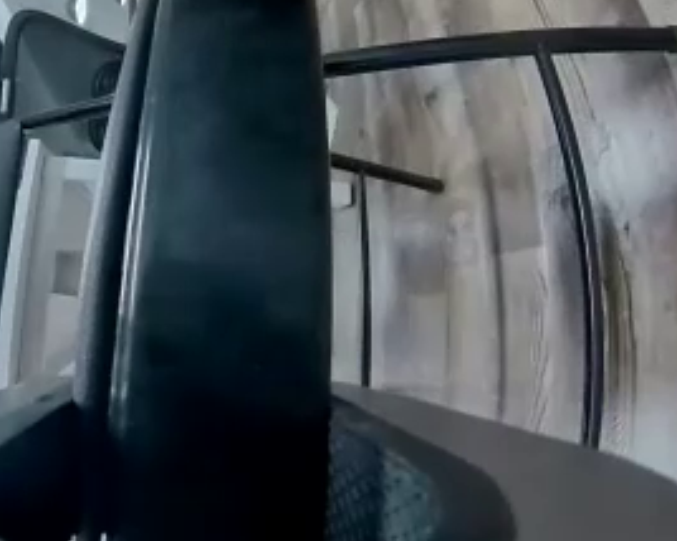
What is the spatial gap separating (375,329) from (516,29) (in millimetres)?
610

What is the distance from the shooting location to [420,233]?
72.5 centimetres

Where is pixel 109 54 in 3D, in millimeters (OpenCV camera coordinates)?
(-643, -639, 864)

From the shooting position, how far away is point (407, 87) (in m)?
0.73

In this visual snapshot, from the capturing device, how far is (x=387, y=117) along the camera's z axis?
2.646ft

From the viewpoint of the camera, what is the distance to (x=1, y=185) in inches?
13.12

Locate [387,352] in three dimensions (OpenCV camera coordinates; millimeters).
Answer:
(100, 163, 812)

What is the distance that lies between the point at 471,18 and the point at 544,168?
0.892 ft

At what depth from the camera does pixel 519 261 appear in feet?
1.73

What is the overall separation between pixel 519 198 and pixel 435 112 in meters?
0.23

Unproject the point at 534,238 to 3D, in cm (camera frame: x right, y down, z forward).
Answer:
(25.2, -3.3, 50.7)

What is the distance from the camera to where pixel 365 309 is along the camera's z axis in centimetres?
89.1

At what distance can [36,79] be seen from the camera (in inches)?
28.33

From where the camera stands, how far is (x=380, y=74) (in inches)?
32.36

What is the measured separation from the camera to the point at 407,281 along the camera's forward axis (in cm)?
75.6
